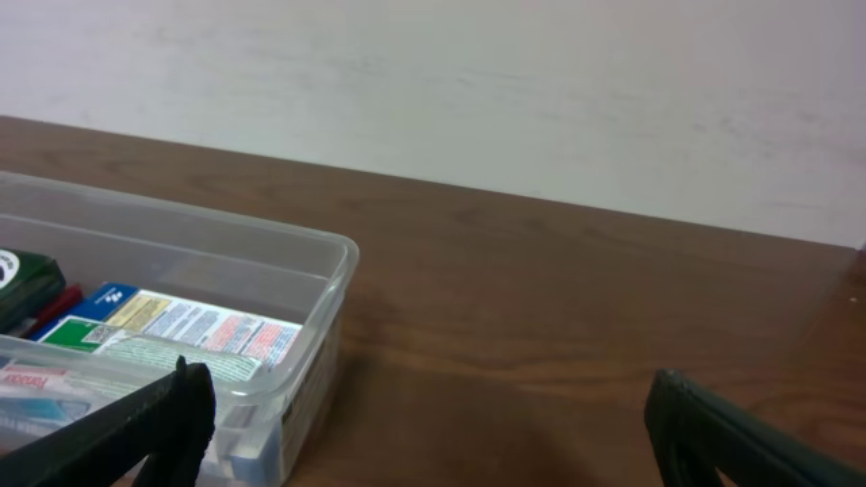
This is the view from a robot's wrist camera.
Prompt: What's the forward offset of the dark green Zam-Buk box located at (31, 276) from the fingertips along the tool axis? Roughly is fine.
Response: The dark green Zam-Buk box located at (31, 276) is 0.16 m ahead.

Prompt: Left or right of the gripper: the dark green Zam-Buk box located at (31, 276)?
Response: The dark green Zam-Buk box located at (31, 276)? left.

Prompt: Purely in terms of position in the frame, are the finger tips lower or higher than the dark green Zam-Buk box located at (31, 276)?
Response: The finger tips are lower in the frame.

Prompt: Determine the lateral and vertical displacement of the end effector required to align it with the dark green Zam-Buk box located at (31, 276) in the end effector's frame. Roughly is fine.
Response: To center the dark green Zam-Buk box located at (31, 276) on the tool axis, the gripper moves 0.24 m left and 0.06 m down.

